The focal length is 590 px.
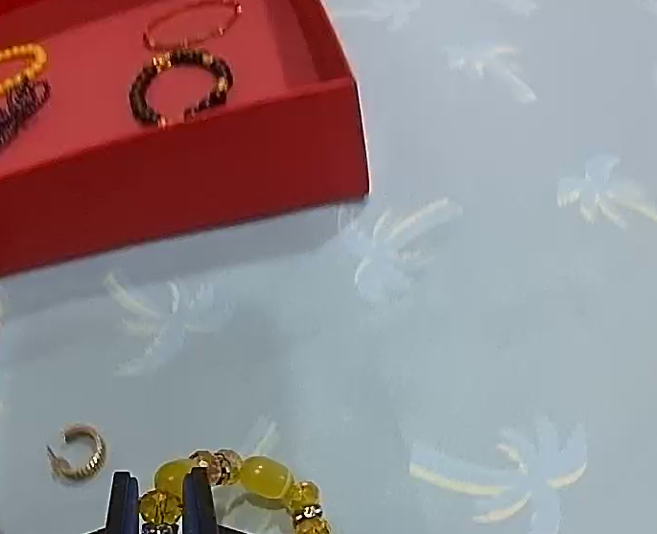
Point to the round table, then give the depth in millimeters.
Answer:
[591, 277], 188 millimeters

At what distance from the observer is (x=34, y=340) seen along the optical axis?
0.197m

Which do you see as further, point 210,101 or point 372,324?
point 210,101

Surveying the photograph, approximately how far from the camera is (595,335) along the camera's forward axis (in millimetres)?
175

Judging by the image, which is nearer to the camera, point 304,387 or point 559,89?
point 304,387

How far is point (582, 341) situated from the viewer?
174 millimetres

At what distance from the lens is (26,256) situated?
21.0cm

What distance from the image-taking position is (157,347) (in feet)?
0.620

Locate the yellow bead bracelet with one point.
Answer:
(255, 478)

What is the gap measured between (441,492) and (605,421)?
54mm

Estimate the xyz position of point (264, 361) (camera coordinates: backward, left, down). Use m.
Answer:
(-0.181, 0.020, 0.029)

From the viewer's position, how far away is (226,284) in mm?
202

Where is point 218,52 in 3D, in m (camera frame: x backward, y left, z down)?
(-0.306, 0.054, -0.118)

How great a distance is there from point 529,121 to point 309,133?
106 millimetres

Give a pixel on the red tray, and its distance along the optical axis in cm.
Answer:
(82, 239), 20.9 cm

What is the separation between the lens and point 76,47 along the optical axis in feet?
1.133

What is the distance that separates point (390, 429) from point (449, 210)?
0.085m

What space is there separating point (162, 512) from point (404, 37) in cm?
25.4

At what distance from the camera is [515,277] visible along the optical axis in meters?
0.192

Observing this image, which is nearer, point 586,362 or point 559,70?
point 586,362
